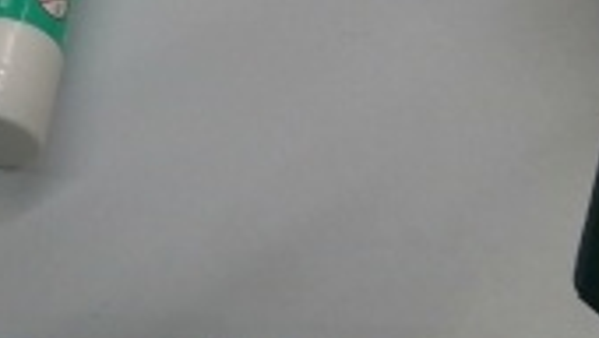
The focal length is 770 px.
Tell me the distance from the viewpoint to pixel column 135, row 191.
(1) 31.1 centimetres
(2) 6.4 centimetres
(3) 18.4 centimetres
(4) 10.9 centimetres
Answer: (3)
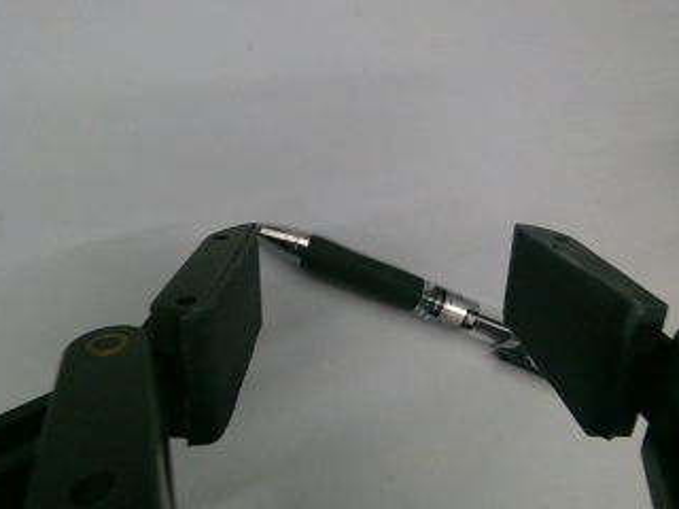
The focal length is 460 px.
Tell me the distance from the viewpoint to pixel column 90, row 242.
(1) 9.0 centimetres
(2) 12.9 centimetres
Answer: (2)
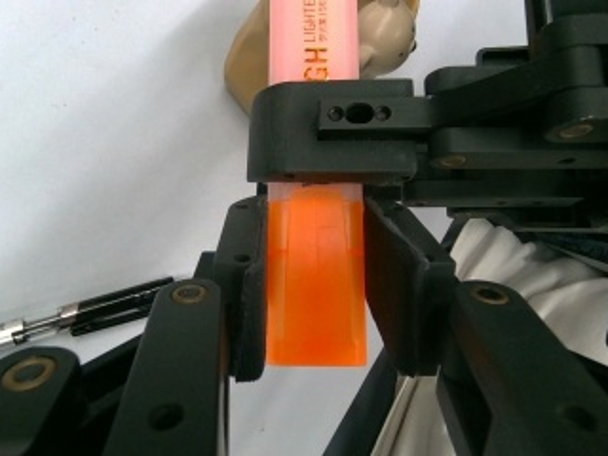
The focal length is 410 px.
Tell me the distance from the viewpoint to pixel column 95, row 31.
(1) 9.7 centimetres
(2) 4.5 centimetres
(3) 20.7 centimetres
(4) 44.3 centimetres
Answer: (3)
